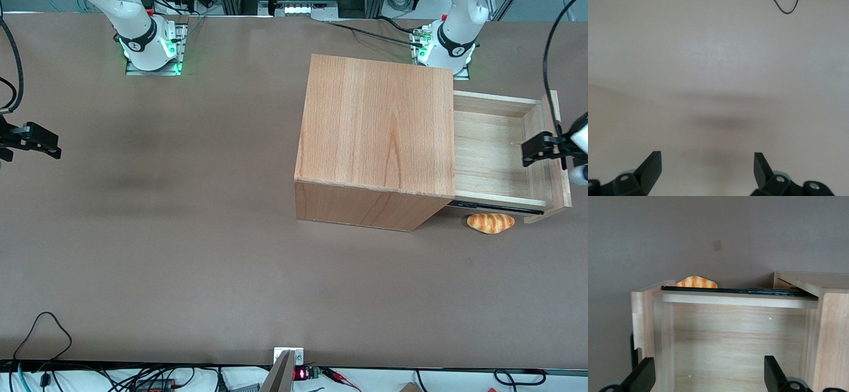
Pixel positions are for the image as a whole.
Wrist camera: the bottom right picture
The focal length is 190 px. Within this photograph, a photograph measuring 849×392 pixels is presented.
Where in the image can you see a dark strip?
(735, 289)

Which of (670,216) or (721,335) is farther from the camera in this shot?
(670,216)

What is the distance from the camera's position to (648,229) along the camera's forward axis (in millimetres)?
564

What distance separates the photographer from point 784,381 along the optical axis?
0.364 ft

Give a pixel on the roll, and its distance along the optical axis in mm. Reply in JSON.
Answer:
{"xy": [695, 283], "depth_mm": 544}

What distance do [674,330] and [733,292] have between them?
0.152 meters

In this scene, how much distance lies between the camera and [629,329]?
63.4cm

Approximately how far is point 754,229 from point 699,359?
1.253ft

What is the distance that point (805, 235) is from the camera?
0.525 meters

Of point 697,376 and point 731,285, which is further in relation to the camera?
point 731,285

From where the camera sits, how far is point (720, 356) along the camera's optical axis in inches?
15.24

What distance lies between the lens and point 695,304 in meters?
0.370

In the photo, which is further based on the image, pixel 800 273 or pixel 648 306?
pixel 800 273

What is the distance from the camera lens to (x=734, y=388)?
0.398 m

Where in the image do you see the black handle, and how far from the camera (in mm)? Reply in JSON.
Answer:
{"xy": [634, 354], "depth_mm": 342}

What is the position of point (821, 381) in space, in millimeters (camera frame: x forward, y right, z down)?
(252, 141, 120)

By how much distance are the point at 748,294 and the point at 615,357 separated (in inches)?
22.87

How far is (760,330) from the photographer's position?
36.8 centimetres

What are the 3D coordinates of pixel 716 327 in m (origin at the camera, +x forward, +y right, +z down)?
(0.376, -0.003, 0.068)

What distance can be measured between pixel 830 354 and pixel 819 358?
1.4 centimetres
